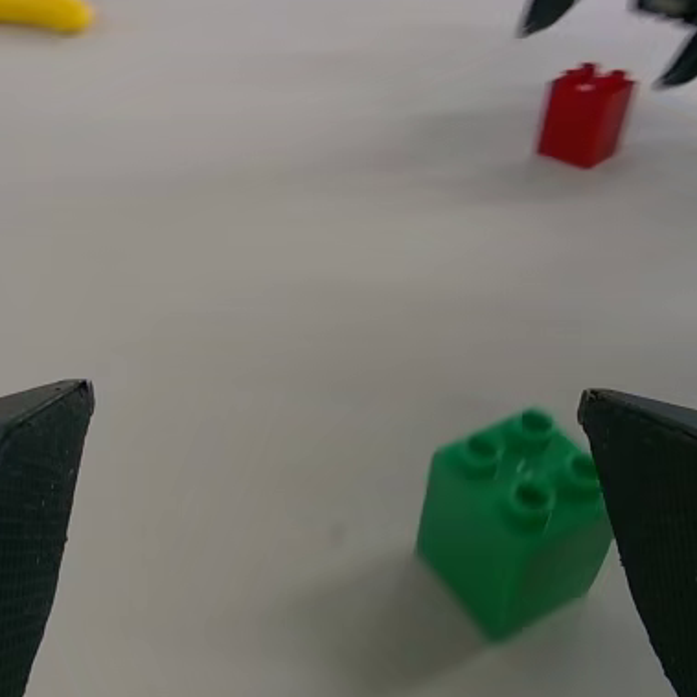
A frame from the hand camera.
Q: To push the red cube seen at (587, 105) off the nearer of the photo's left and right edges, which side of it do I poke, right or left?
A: Left
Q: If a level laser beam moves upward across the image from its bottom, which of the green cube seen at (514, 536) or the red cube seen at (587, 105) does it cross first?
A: The green cube
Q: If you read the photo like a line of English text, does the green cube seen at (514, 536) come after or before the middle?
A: After
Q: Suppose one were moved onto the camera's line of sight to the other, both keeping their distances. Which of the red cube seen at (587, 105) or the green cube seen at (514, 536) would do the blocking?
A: The green cube
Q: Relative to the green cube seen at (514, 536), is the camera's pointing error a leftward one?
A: Yes
